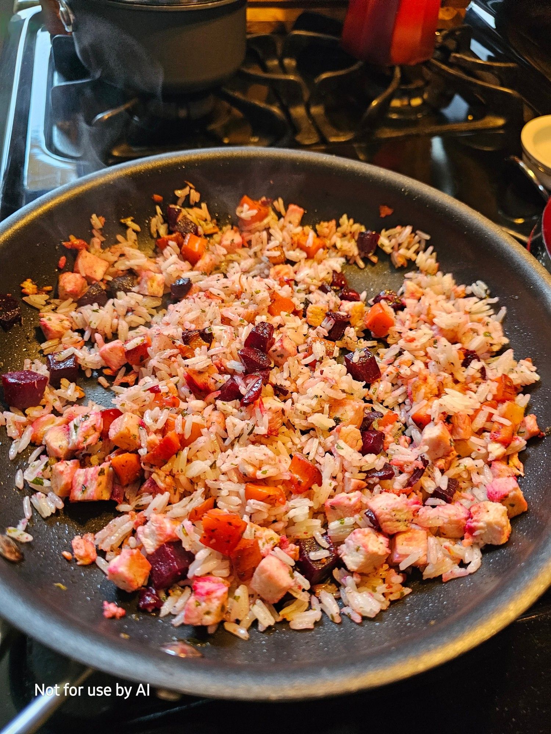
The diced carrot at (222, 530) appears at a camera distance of 30.2 cm.
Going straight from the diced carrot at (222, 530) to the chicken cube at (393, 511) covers 8.2 cm.
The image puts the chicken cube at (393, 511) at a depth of 31.8 cm.
